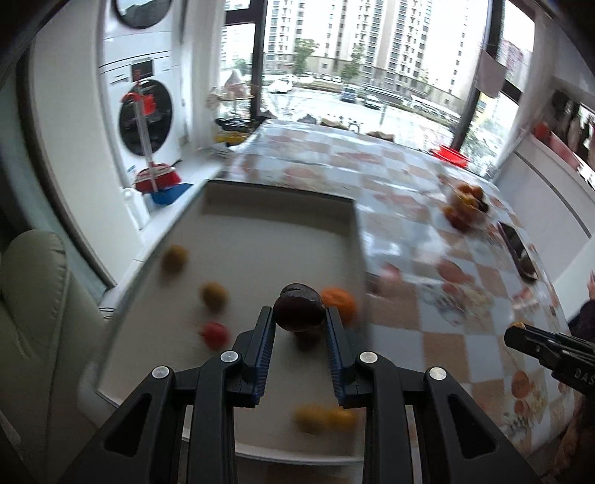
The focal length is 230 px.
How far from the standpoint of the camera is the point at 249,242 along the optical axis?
0.26 meters

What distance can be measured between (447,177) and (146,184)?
4.475ft

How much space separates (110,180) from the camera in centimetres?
63.2

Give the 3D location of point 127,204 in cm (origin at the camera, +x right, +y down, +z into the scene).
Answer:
(-84.1, -24.5, 87.6)

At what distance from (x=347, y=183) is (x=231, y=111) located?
1.61 meters

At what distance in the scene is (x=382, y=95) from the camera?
2.26m

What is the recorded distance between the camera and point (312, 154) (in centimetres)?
45.3

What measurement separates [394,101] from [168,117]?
2.58 metres

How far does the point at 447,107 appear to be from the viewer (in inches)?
75.92

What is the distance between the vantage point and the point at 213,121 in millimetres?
1466

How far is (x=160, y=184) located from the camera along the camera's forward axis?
41.55 inches

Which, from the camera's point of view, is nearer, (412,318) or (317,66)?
(412,318)

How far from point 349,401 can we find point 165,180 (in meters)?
1.32

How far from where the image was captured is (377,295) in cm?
23.8

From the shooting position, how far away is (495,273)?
28.0 cm

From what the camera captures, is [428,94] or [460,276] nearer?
[460,276]

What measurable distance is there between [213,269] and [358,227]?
0.17 m

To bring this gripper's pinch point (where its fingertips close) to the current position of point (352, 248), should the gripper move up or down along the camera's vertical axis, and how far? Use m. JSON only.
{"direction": "up", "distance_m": 0.042}

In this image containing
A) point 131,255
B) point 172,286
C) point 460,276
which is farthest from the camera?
point 131,255

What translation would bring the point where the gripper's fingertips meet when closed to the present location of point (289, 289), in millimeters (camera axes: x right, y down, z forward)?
(-5, -17, -12)

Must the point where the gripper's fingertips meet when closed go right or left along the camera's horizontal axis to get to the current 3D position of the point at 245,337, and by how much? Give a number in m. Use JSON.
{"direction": "left", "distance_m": 0.023}

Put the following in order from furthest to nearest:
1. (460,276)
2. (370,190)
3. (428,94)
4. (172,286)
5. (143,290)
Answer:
(428,94), (370,190), (460,276), (172,286), (143,290)

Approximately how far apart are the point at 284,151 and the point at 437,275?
0.38 meters

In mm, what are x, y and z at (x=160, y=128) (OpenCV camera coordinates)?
(-894, -809, 1111)

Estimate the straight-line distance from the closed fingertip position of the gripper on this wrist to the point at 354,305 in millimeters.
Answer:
78

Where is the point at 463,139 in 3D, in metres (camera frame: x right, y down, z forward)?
(1.385, -0.965, 1.381)

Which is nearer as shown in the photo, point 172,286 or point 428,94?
point 172,286
